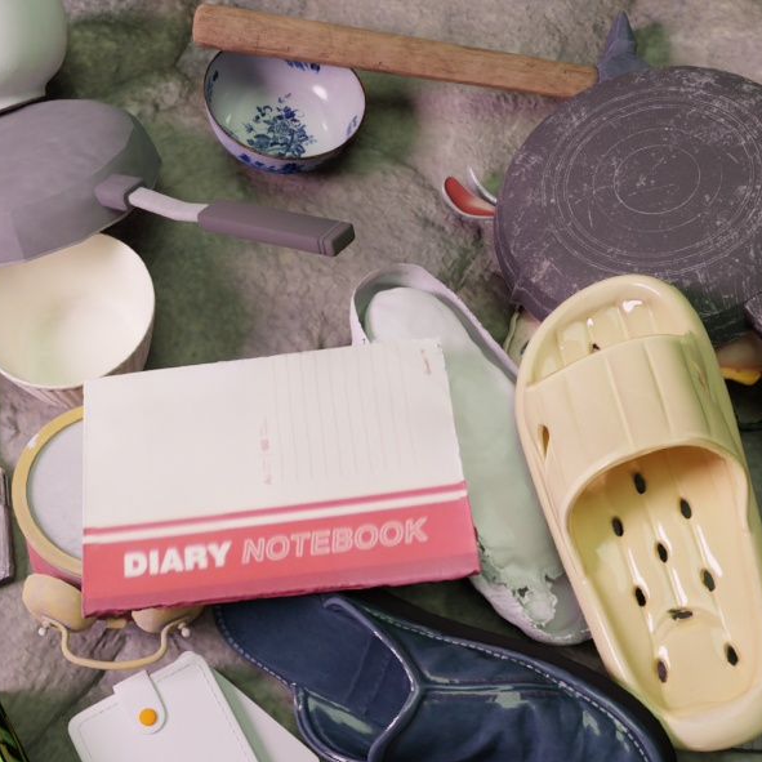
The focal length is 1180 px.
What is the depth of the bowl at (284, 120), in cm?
82.5
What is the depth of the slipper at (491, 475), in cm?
70.0
